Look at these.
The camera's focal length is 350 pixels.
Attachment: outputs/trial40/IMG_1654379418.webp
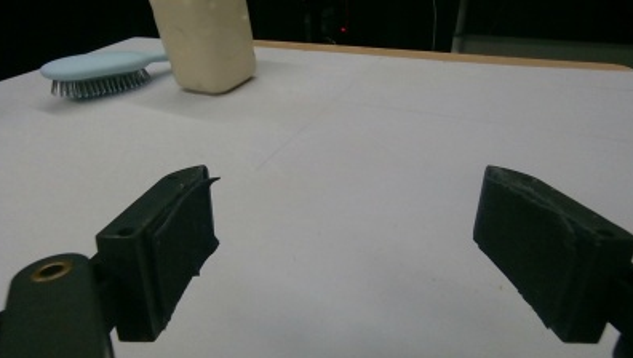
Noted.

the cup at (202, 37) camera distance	13.8 inches
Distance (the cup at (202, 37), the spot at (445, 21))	56.2 inches
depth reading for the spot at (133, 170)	11.0 inches
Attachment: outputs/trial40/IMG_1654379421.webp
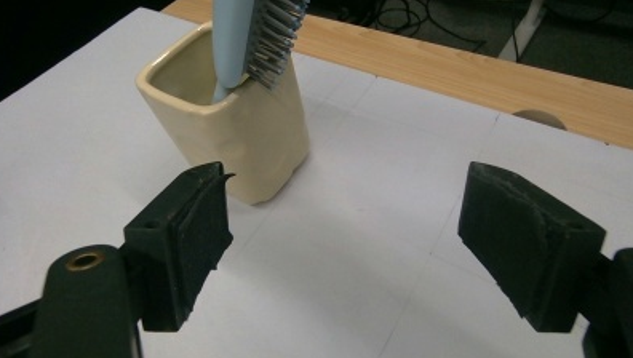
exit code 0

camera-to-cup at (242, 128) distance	8.3 inches
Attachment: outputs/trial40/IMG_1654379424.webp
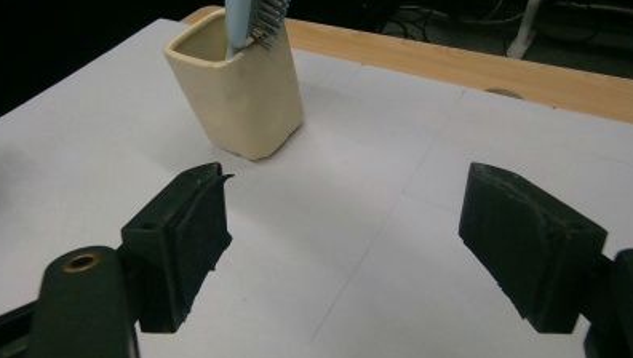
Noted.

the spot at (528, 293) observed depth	3.0 inches
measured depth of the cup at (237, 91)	10.4 inches
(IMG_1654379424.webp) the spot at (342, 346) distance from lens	8.5 inches
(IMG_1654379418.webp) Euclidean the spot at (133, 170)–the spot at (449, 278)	9.7 inches
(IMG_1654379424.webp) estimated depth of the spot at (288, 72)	11.7 inches
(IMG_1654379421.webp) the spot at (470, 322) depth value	8.3 inches
